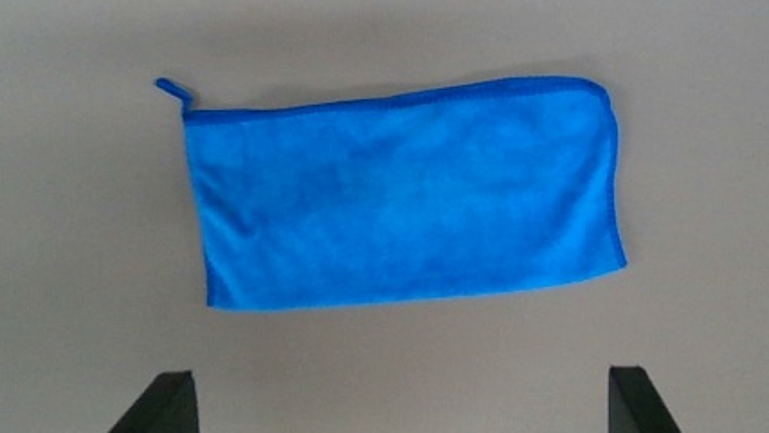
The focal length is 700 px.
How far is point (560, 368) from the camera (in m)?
0.520
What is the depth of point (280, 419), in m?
0.536
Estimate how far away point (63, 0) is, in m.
0.459
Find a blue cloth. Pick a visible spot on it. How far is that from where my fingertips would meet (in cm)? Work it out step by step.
Where the fingertips would meet: at (403, 381), depth ≈ 16.4 cm
Blue cloth: at (463, 188), depth ≈ 48.4 cm
Forward = object depth - fingertip depth = 48.4 - 16.4 = 32.0 cm
Right of the fingertips ≈ 2.1 cm
Down from the fingertips ≈ -1.7 cm
Distance = sqrt(forward^2 + right^2 + down^2) = sqrt(32.0^2 + 2.1^2 + (-1.7)^2) = 32.1 cm
